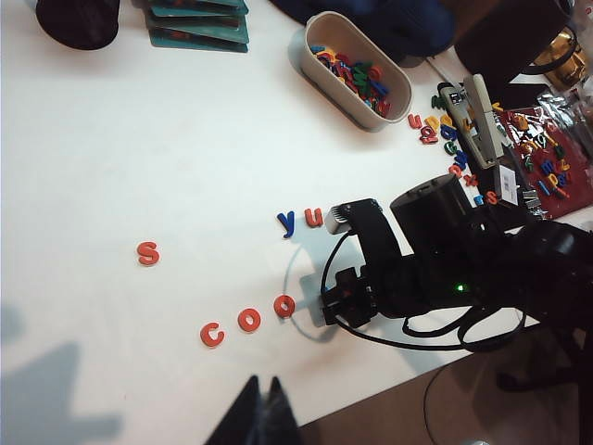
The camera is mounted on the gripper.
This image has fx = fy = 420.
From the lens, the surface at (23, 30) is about 0.457m away.
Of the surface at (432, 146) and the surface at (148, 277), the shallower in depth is the surface at (148, 277).
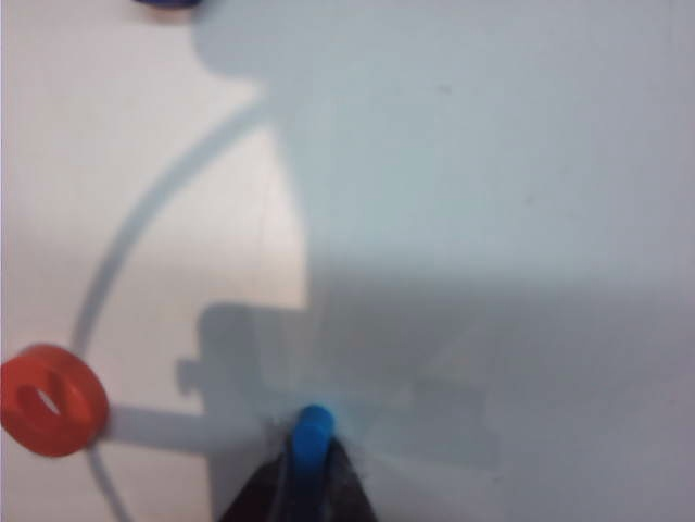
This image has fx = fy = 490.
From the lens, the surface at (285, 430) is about 0.102m away.
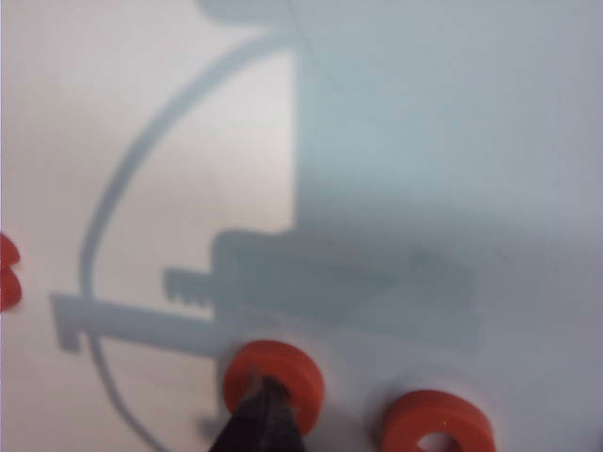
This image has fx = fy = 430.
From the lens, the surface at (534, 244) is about 0.079m away.
